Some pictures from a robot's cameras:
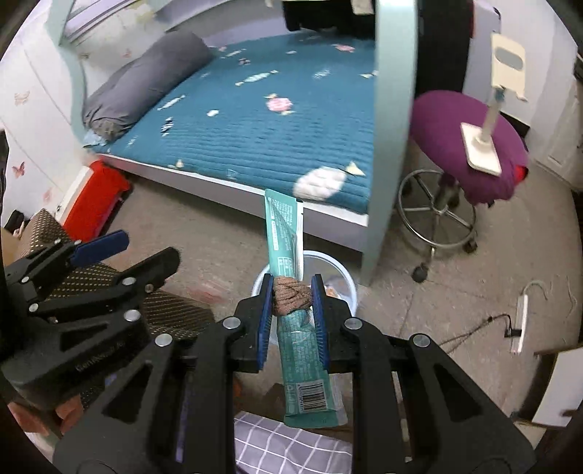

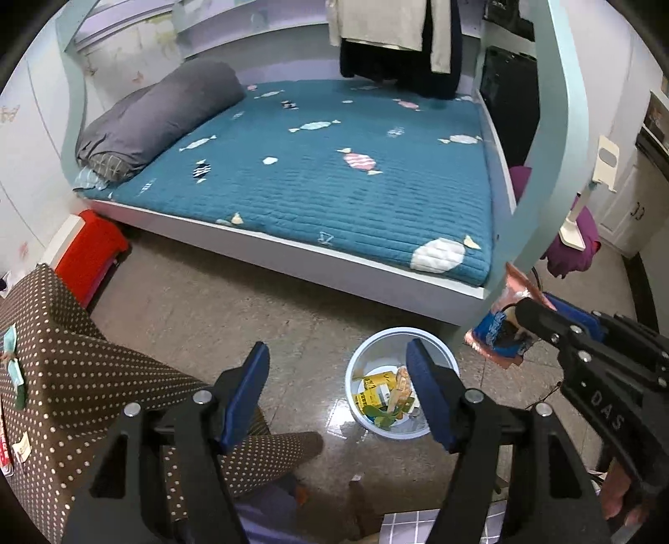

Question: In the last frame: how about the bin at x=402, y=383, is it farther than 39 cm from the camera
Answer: yes

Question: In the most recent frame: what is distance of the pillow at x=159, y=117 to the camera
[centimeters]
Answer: 74.2 cm

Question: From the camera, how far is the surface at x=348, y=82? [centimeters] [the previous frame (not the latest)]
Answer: 57.4 cm

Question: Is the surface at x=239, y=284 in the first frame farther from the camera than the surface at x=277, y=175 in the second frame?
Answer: yes

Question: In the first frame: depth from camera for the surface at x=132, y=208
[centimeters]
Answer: 121.7 cm

